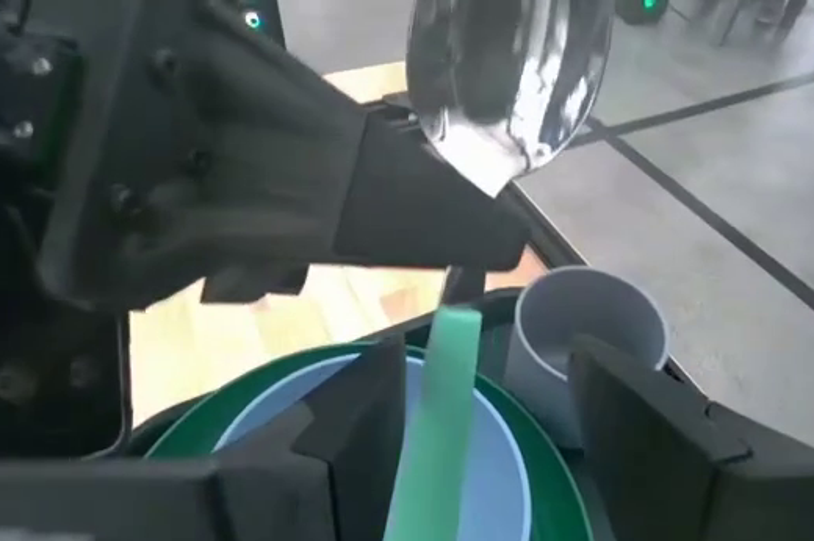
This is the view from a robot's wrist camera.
<question>Is the grey cup seen at (579, 302) beyond where the jaws end up after a 27 cm advance along their pointing direction?</question>
<answer>No</answer>
<question>lateral delta fingertips to the grey cup seen at (579, 302)
Use centimeters. A rough figure will do. Number only. Use signs: + is left.</question>
<answer>-7</answer>
<question>How far should I advance the hand so its fingertips are level with the spoon seen at (506, 55) in centimeters? A rough figure will do. Number only.</question>
<answer>2</answer>
<question>how far to strafe and how far to raise or lower to aim at the spoon seen at (506, 55)
Use centimeters. A rough figure will do. Number only. Use signs: + is left and down.</question>
<answer>+0, -6</answer>
